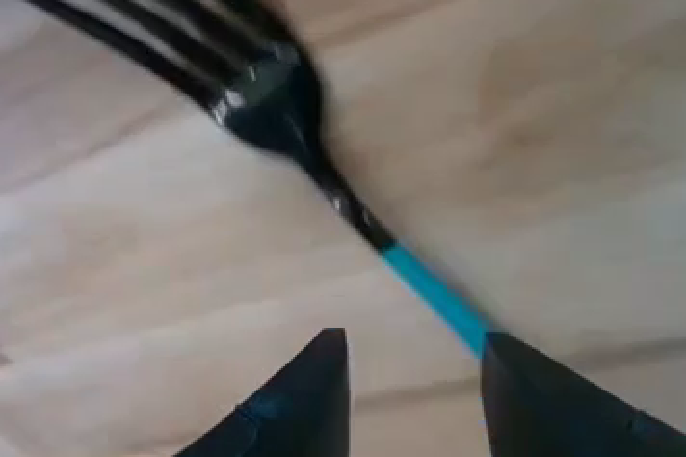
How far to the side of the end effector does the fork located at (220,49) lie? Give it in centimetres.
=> 3.2 to the left
